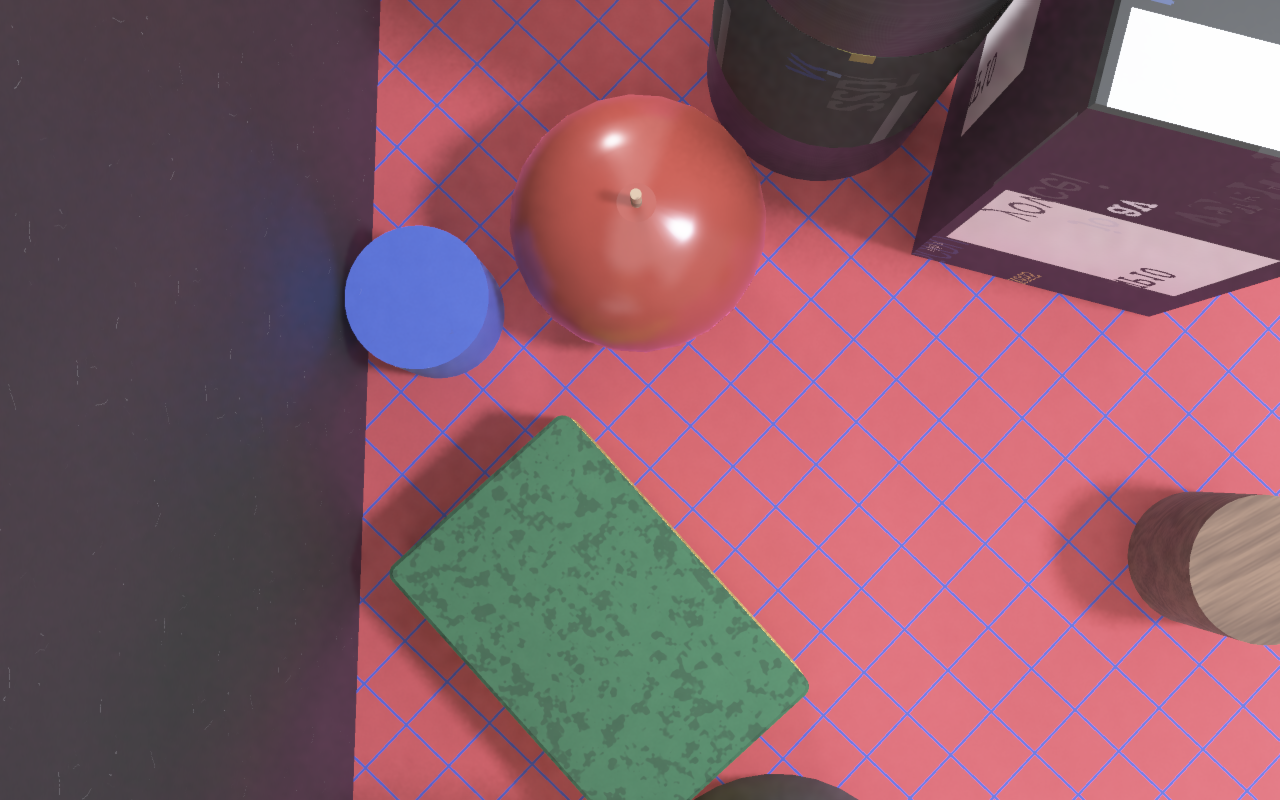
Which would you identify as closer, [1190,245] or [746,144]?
[1190,245]

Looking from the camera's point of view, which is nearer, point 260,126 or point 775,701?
point 260,126

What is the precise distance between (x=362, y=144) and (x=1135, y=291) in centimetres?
19.7

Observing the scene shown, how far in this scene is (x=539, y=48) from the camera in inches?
15.04

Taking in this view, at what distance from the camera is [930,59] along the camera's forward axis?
0.270 m

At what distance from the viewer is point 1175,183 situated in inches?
9.87

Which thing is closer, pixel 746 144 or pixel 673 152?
pixel 673 152

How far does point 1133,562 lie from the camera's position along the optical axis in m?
0.369

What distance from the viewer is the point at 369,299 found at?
34.3 cm

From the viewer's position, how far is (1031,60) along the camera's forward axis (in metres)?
0.280

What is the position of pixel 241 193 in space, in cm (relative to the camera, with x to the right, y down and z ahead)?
(-7.3, -3.8, 26.1)

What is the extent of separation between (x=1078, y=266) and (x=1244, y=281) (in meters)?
0.040

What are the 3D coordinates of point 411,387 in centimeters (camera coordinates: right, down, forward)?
(-6.1, -0.3, 37.8)

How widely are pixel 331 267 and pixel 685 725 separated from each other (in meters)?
0.138

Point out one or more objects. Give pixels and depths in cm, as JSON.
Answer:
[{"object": "cylinder", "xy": [424, 302], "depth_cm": 34.3}]

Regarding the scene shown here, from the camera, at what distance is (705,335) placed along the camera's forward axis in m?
0.378

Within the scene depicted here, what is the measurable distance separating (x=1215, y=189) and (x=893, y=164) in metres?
0.138

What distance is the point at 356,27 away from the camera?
0.354m
